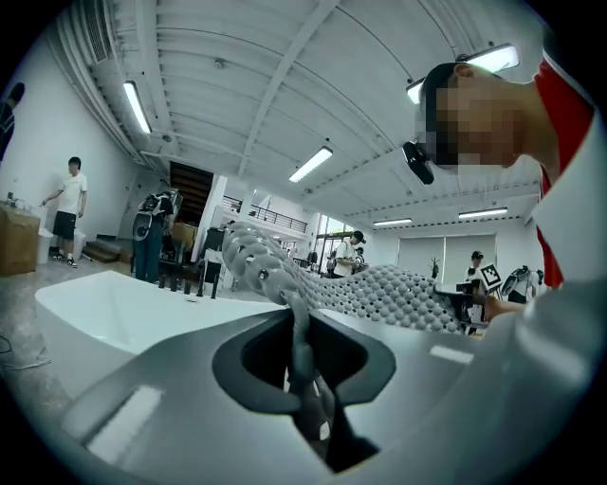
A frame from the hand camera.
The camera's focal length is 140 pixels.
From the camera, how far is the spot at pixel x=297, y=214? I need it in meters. 4.89
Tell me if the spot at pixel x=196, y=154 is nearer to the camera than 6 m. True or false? true
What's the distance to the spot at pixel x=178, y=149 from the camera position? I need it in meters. 2.57
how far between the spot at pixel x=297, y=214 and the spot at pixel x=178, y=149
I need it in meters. 3.99
